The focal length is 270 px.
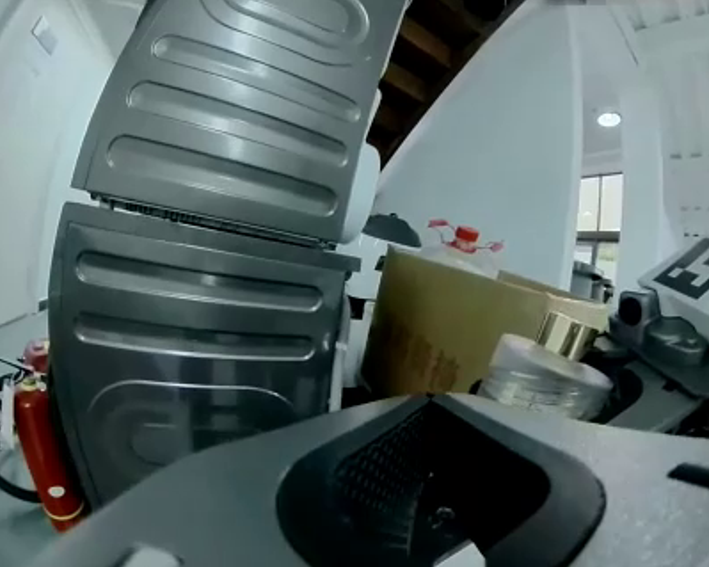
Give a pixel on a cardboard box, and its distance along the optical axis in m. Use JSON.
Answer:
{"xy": [436, 322], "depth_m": 0.591}

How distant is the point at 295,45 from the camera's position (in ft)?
1.322

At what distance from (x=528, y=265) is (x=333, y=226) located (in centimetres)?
82.3

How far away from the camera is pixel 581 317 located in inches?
16.12

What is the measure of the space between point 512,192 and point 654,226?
1002 millimetres

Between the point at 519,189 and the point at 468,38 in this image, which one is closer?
the point at 519,189

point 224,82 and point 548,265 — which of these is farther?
point 548,265

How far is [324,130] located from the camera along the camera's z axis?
18.10 inches

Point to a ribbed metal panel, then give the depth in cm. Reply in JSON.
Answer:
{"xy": [231, 173], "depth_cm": 41.7}

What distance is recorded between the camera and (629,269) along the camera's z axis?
1.023 metres

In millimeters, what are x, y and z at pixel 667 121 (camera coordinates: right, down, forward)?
(2789, -1545, 1122)

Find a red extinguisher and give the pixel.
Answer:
(36, 447)

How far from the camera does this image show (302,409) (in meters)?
0.530

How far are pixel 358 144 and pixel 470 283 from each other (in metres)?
0.358

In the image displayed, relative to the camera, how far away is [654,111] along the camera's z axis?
2.694 feet

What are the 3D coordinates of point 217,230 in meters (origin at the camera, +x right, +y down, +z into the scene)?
(-0.221, -0.081, 0.427)

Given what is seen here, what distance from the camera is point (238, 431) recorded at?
476 mm

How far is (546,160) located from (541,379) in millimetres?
1153

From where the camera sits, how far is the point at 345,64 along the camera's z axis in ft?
1.461
